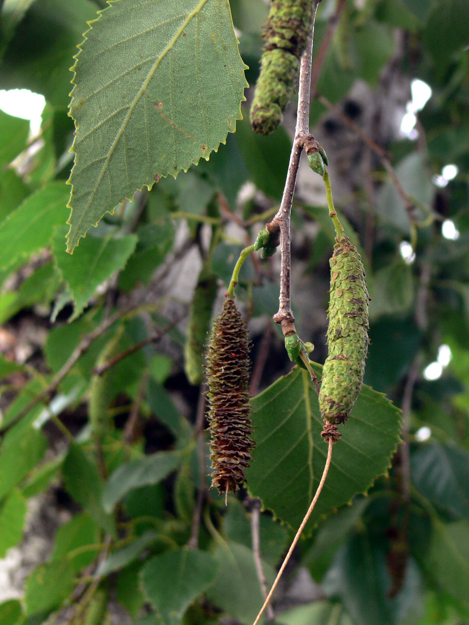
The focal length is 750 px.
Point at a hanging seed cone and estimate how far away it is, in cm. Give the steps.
Pixel: (229, 399)
Edge pixels: (229, 298), (229, 491)
Size in pixels = 491 - 298 = 193 px
Actual size ≈ 3.1 cm
Distance = focal length × actual size / size in pixels = 750 × 3.1 / 193 = 12.0 cm
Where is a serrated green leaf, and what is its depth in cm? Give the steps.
Pixel: (294, 456)
Edge pixels: (246, 470), (400, 423)
Size in pixels = √((400 - 246)² + (470 - 423)²) = 161 px
Actual size ≈ 2.7 cm
Distance = focal length × actual size / size in pixels = 750 × 2.7 / 161 = 12.6 cm
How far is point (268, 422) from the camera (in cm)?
12.9
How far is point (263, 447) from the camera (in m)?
0.128
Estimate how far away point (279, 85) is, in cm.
11.5
